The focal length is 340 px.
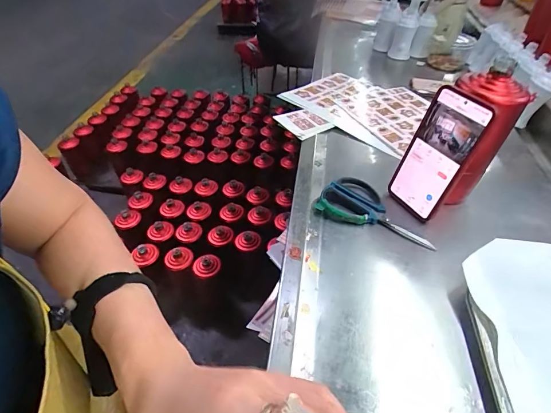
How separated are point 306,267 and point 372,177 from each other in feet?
1.040

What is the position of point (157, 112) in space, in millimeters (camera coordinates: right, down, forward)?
(-531, -420, 1539)

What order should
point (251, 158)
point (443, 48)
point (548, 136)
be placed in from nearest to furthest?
point (548, 136) → point (443, 48) → point (251, 158)

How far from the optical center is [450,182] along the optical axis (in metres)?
0.439

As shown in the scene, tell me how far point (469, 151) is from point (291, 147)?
0.978 metres

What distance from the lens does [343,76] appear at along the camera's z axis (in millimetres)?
834

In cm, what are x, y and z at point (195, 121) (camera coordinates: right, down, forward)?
(-34.4, -36.7, 147.9)

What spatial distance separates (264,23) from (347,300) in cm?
139.5

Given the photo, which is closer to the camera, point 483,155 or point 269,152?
point 483,155

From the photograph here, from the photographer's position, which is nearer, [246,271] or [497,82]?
[497,82]

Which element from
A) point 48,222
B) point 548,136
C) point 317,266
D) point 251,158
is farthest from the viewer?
point 251,158

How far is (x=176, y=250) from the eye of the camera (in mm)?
956

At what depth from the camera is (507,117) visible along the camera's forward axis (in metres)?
0.412

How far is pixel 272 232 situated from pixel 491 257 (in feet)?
2.259

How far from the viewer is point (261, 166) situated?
4.286 ft

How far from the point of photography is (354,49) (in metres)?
1.119

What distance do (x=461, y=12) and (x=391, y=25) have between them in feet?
0.722

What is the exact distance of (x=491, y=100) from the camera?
1.352 ft

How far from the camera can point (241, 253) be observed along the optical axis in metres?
1.011

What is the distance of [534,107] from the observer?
71.3 centimetres

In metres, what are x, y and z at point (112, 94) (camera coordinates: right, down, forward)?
(-0.794, -0.546, 1.672)

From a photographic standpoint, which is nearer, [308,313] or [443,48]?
[308,313]

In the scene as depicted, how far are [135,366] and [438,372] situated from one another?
0.279 metres
